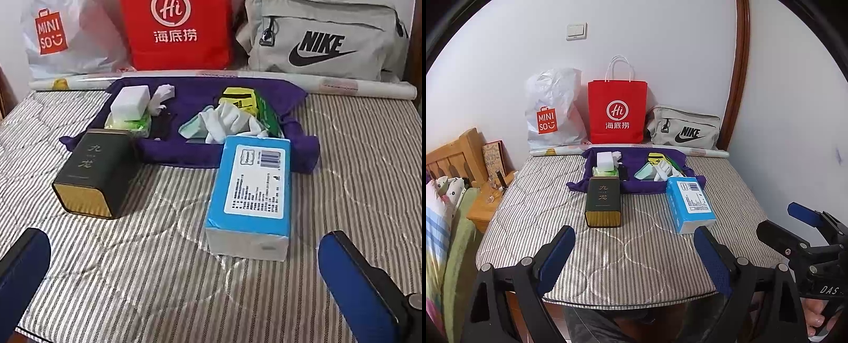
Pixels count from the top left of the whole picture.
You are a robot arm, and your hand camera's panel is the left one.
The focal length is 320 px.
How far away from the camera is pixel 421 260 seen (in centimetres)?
33.1

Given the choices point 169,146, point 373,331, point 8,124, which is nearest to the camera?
point 373,331

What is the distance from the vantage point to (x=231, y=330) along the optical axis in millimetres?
303

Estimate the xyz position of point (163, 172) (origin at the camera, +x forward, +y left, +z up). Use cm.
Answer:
(47.5, 7.1, -0.2)

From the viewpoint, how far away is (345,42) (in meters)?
0.558

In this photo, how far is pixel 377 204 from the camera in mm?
405

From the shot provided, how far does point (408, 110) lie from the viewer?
55.7 centimetres

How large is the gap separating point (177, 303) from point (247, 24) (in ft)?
1.878

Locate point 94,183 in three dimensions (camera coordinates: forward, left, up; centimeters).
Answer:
(37.3, 14.3, -1.6)

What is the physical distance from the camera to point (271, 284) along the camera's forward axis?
13.29 inches

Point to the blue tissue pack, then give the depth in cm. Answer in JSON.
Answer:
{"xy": [250, 192], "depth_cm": 35.6}

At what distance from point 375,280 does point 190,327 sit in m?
0.267

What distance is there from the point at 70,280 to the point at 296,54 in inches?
21.95

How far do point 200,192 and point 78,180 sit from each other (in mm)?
167

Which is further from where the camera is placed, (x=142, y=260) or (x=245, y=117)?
(x=245, y=117)

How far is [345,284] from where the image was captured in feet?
0.319

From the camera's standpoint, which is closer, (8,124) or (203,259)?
(203,259)

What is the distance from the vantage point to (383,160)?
1.519 feet
